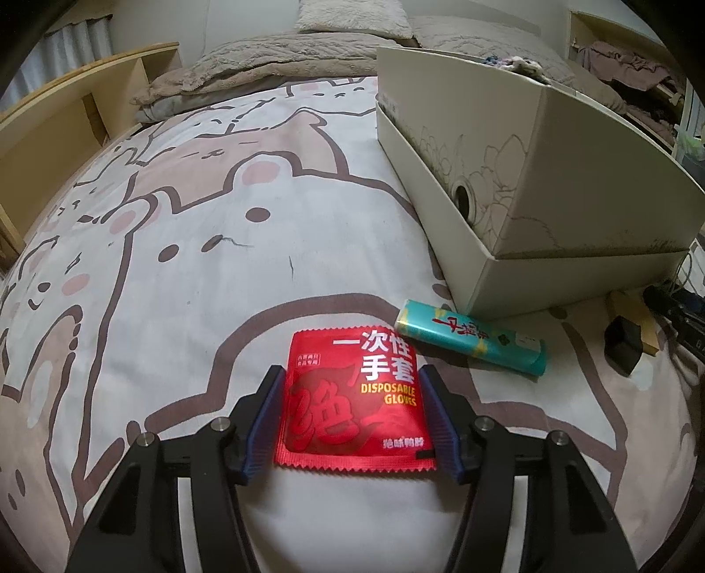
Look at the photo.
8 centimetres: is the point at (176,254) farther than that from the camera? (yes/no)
Yes
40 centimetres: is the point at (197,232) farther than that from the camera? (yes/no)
No
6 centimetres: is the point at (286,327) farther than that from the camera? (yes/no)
Yes
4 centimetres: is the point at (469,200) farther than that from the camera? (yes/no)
Yes
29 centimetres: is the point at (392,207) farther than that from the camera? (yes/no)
No
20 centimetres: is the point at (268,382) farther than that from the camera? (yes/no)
No
